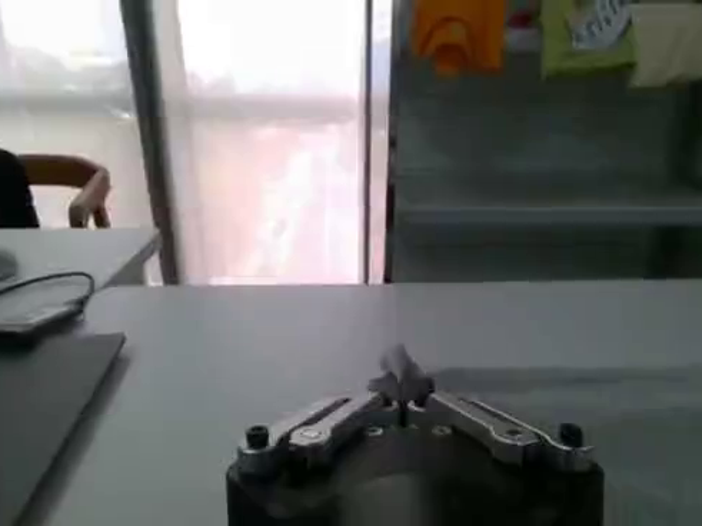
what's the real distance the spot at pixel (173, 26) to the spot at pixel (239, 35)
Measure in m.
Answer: I'd say 0.19 metres.
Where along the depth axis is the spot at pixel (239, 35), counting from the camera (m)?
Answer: 1.41 metres from the camera.
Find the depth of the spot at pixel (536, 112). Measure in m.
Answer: The spot at pixel (536, 112) sits about 1.31 metres away.
